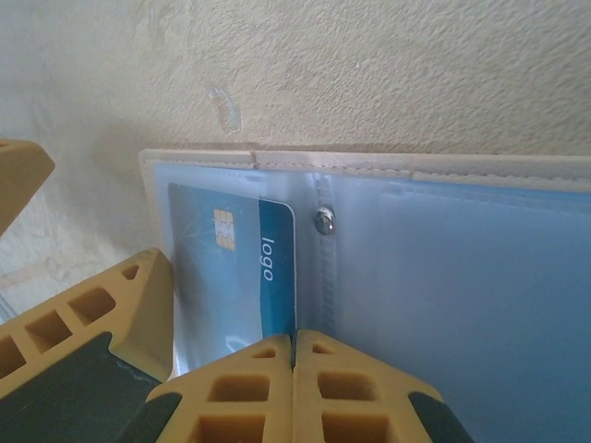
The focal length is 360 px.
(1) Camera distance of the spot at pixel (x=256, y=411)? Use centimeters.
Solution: 5.9 cm.
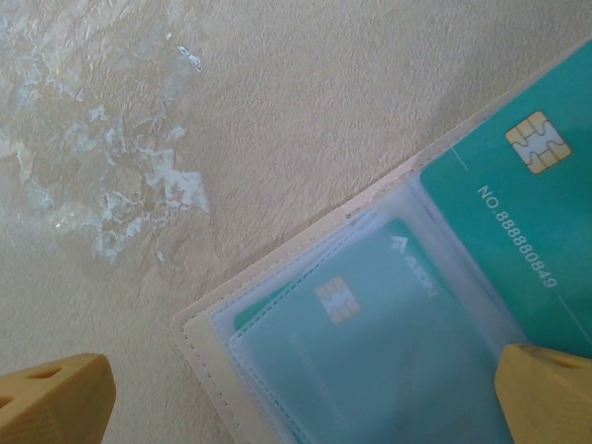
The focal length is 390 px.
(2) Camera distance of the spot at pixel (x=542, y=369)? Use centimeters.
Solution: 7.5 cm.
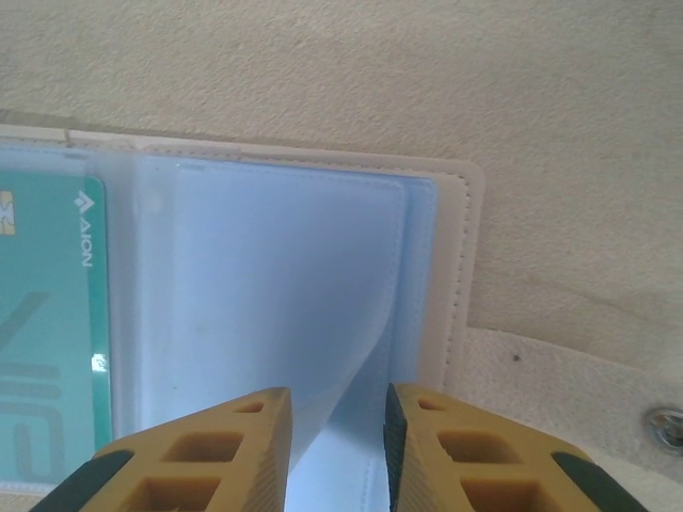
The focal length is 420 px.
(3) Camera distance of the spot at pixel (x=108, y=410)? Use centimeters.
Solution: 11.6 cm.
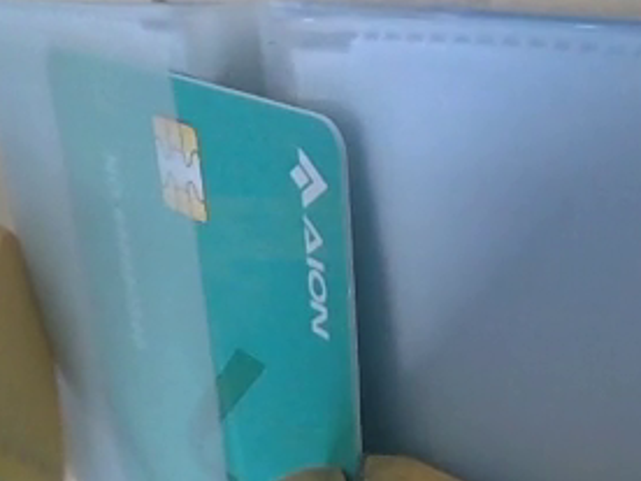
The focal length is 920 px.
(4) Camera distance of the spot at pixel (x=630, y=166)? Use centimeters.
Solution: 6.7 cm.
